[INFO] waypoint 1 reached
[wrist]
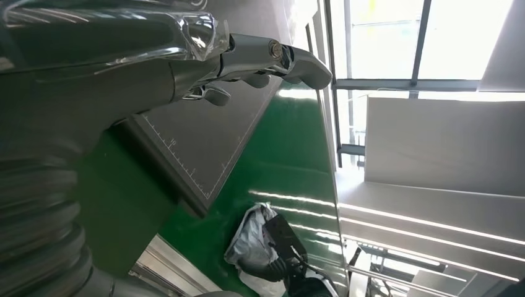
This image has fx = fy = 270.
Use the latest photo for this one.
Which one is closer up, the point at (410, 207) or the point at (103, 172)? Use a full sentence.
Comparing how far the point at (410, 207) and the point at (103, 172) are from the camera, the nearer is the point at (103, 172).
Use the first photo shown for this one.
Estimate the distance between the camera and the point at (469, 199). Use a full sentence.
Relative to the camera, the point at (469, 199) sits at a depth of 396 centimetres.
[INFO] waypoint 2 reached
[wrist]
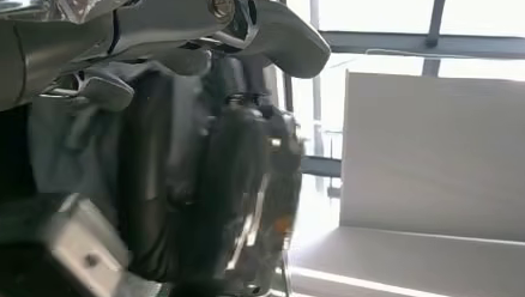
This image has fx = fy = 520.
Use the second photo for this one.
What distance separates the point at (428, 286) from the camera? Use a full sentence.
Along the camera's viewing axis, the point at (428, 286) is 463 centimetres out.
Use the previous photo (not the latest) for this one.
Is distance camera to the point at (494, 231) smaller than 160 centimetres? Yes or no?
no
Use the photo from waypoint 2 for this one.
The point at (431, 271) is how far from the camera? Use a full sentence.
The distance between the lens and the point at (431, 271) is 466 centimetres.
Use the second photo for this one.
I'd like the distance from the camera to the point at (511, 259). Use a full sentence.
Measured from the camera, the point at (511, 259) is 455 centimetres away.
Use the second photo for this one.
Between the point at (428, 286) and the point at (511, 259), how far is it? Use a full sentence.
As the crow flies, the point at (511, 259) to the point at (428, 286) is 69 centimetres.
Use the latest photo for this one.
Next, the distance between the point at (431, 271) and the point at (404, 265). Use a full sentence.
The distance of the point at (431, 271) from the point at (404, 265) is about 22 centimetres.
